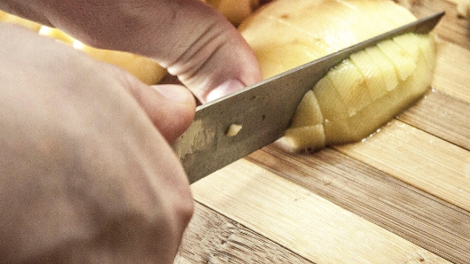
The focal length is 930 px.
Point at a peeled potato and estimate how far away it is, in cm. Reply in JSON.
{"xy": [352, 77], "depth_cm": 29.7}
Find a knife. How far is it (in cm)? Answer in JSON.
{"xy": [262, 110], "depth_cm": 27.9}
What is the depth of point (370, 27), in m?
0.317
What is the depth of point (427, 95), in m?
0.317
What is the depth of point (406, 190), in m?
0.286
